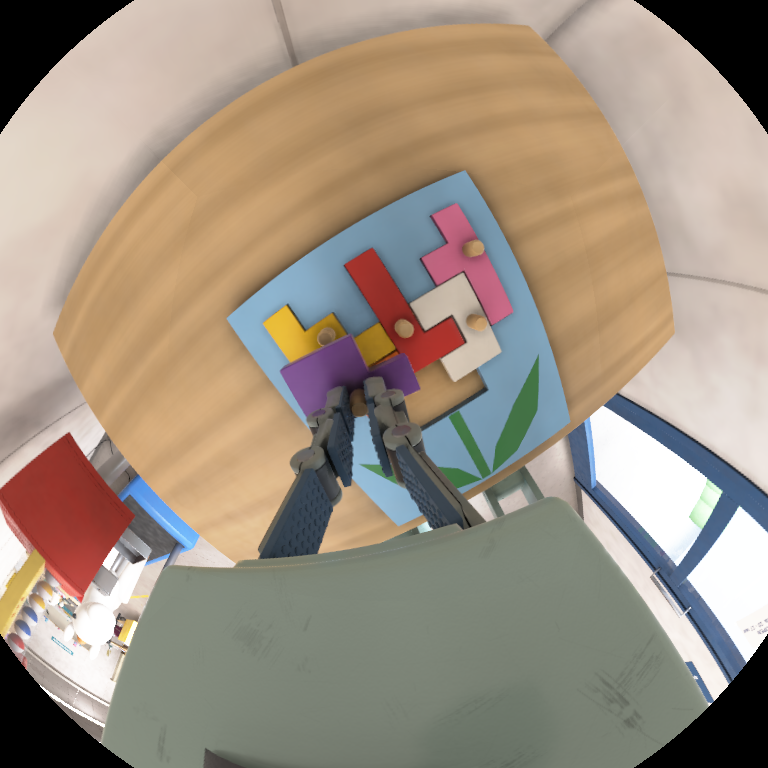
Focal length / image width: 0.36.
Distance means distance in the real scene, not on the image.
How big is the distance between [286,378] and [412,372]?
86 mm

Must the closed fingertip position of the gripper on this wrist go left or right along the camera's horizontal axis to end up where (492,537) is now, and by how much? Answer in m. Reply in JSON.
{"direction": "right", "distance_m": 0.033}

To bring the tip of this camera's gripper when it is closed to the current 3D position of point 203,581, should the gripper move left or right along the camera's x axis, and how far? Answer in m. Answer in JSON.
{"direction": "left", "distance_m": 0.022}

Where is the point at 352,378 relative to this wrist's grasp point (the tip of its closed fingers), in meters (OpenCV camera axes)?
(-0.006, -0.021, 0.016)

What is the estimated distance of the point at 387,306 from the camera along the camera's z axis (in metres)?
0.220

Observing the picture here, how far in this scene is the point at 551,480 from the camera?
57.34 inches

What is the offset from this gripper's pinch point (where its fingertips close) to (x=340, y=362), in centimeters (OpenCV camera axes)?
(-1.4, -3.1, 1.2)

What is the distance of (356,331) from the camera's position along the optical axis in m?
0.228

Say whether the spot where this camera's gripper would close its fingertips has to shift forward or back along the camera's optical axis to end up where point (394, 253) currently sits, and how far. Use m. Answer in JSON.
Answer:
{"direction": "forward", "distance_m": 0.040}

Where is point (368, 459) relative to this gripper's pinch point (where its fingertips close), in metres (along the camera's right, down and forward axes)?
(-0.001, 0.060, 0.103)

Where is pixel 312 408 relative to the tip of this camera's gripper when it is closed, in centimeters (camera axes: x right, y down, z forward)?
(-3.5, 0.0, 2.1)

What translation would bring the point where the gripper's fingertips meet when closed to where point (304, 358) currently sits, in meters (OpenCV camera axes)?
(-0.038, -0.034, 0.009)

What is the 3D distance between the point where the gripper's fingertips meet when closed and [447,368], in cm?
10.8

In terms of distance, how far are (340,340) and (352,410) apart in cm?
4.6

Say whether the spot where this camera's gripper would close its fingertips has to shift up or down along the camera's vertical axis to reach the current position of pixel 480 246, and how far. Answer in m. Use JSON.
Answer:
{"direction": "up", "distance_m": 0.125}

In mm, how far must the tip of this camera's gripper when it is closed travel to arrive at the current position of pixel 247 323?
134

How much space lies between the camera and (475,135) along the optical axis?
185 millimetres

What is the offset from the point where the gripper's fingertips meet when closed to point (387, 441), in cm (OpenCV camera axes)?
(1.6, 0.6, -6.2)

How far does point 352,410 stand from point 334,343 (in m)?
0.045

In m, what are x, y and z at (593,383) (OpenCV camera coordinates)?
(0.276, -0.001, 0.291)
